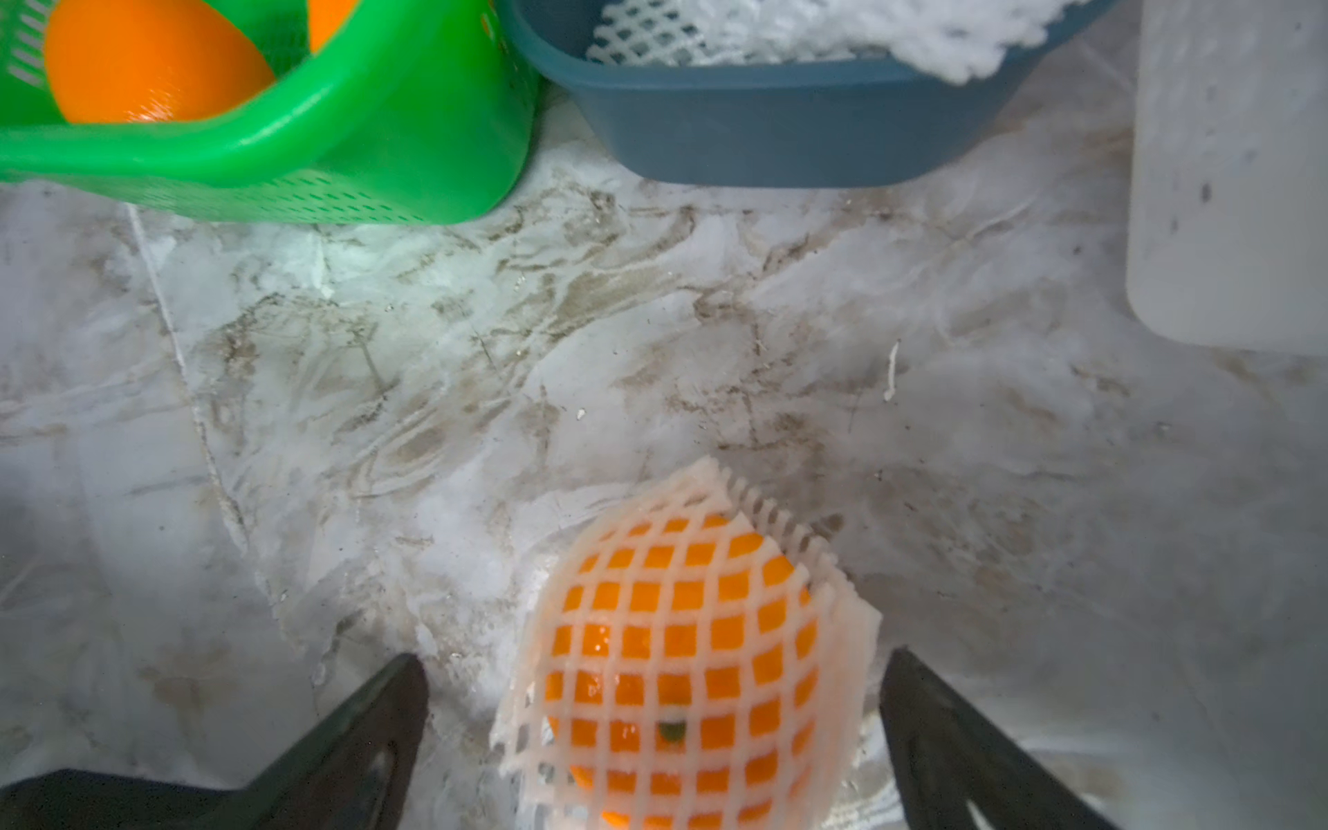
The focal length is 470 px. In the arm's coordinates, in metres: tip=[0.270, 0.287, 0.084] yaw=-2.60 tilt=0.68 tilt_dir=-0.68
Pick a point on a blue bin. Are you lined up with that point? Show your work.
Blue bin: at (837, 122)
Spot straight below the gripper: (662, 670)
Offset right in the image ≈ 0.043 m
Offset up in the image ≈ 0.128 m
Image right, in the arm's axes = (cos(yaw), sin(yaw)) = (cos(-2.60), sin(-2.60)) = (-0.857, -0.516)
Image up, in the arm's axes = (-sin(yaw), cos(yaw)) = (0.516, -0.857)
Move = offset right × image right + offset up × image up = 0.043 × (-0.857, -0.516) + 0.128 × (0.516, -0.857) = (0.029, -0.132) m
New position = tip + move = (0.270, 0.287) + (0.029, -0.132) = (0.299, 0.155) m
Distance to move = √(0.029² + (-0.132)²) = 0.135 m
Lined up (within 0.02 m)? 0.135 ≥ 0.02, so no
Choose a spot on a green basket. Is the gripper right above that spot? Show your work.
Green basket: at (384, 131)
Spot straight below the gripper: (662, 670)
Offset right in the image ≈ -0.080 m
Offset up in the image ≈ 0.129 m
Image right, in the arm's axes = (cos(yaw), sin(yaw)) = (cos(-2.60), sin(-2.60)) = (-0.857, -0.516)
Image up, in the arm's axes = (-sin(yaw), cos(yaw)) = (0.516, -0.857)
Move = offset right × image right + offset up × image up = -0.080 × (-0.857, -0.516) + 0.129 × (0.516, -0.857) = (0.135, -0.069) m
New position = tip + move = (0.270, 0.287) + (0.135, -0.069) = (0.405, 0.218) m
Distance to move = √(0.135² + (-0.069)²) = 0.152 m
Lined up (within 0.02 m)? 0.152 ≥ 0.02, so no
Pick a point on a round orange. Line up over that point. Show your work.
Round orange: at (140, 59)
Spot straight below the gripper: (662, 670)
Offset right in the image ≈ -0.201 m
Offset up in the image ≈ 0.183 m
Image right, in the arm's axes = (cos(yaw), sin(yaw)) = (cos(-2.60), sin(-2.60)) = (-0.857, -0.516)
Image up, in the arm's axes = (-sin(yaw), cos(yaw)) = (0.516, -0.857)
Move = offset right × image right + offset up × image up = -0.201 × (-0.857, -0.516) + 0.183 × (0.516, -0.857) = (0.267, -0.053) m
New position = tip + move = (0.270, 0.287) + (0.267, -0.053) = (0.537, 0.234) m
Distance to move = √(0.267² + (-0.053)²) = 0.272 m
Lined up already (within 0.02 m)? 0.272 ≥ 0.02, so no
